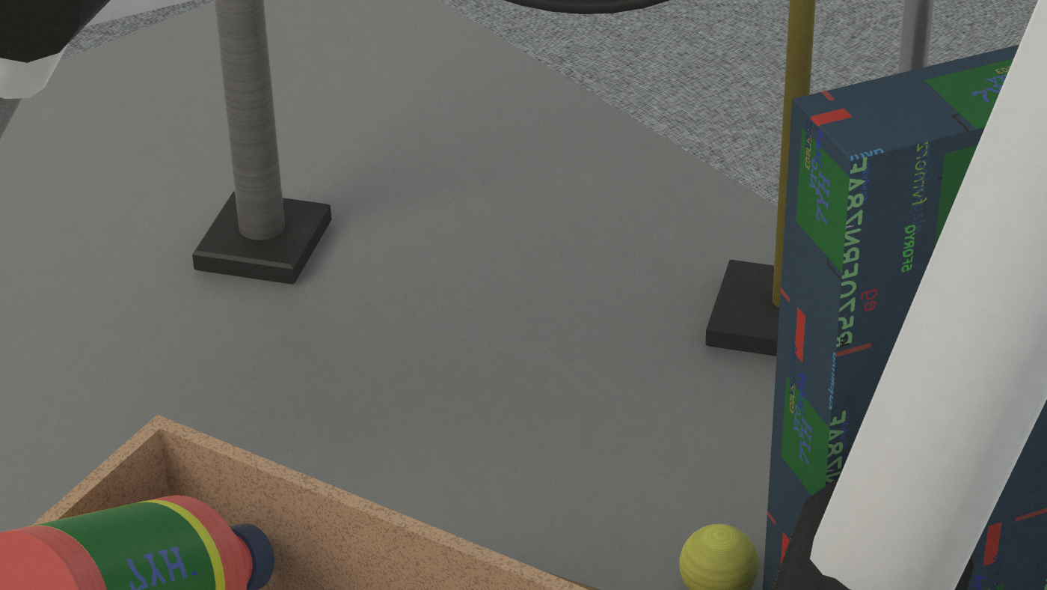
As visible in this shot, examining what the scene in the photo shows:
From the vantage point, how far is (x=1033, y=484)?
1.13 meters

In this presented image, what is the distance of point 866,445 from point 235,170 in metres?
0.56

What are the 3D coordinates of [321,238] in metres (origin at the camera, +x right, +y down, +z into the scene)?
(-0.125, -0.035, 1.446)

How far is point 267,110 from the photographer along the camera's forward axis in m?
1.37

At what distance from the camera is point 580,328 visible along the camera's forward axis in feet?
4.49

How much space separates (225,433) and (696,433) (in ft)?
0.86

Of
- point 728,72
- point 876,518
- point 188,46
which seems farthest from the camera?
point 728,72

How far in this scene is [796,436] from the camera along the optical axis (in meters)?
1.09

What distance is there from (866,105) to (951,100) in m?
0.04

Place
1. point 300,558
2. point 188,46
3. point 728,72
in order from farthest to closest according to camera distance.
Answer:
point 728,72 → point 188,46 → point 300,558

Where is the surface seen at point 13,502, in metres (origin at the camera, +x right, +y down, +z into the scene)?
(-0.273, 0.111, 1.252)

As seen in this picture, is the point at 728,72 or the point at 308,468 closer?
the point at 308,468

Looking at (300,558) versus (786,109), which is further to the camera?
(786,109)

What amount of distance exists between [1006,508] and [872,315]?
0.17 metres

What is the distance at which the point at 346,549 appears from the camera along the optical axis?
1.00 metres

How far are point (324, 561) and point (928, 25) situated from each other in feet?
4.35

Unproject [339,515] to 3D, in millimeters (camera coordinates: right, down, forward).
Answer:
(-78, 94, 994)

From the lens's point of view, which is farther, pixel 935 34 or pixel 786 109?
pixel 935 34

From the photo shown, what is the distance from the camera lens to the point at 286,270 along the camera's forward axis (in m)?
1.40

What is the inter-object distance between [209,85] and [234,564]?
0.69 meters

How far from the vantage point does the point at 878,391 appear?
0.94 meters

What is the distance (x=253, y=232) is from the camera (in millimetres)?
1417

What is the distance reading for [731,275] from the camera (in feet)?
4.53
